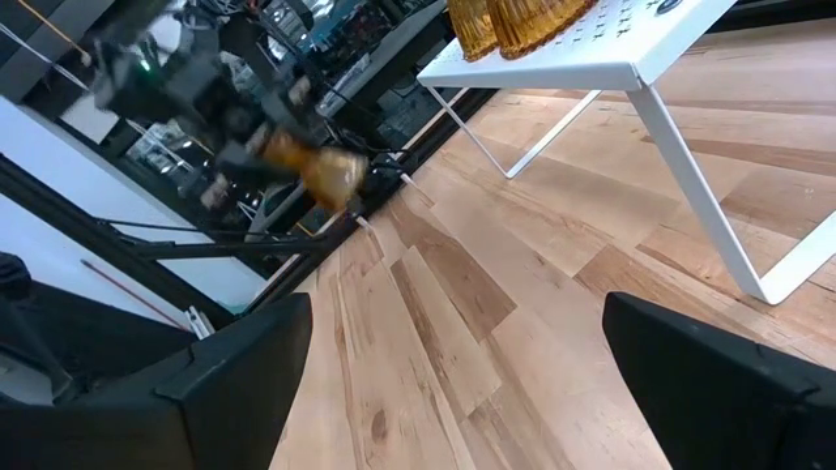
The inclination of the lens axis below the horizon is 23 degrees.
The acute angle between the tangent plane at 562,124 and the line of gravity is 90 degrees.
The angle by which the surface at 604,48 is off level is 1 degree.
